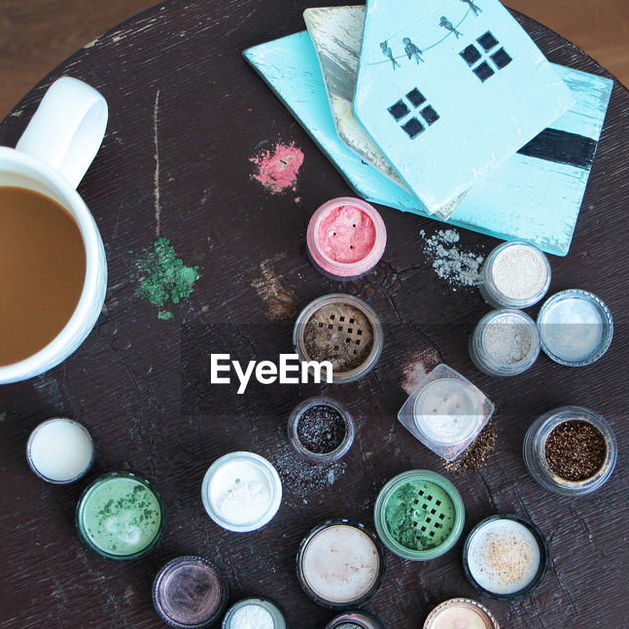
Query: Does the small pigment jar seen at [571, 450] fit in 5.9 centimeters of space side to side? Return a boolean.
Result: True
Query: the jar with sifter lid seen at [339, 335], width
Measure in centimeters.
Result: 3.3
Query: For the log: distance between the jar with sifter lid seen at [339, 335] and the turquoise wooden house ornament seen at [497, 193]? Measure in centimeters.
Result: 7.8
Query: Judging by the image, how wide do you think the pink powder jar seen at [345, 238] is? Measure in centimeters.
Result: 3.0
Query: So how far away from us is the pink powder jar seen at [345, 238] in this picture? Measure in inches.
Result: 12.7
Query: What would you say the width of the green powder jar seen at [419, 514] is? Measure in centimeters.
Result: 3.1
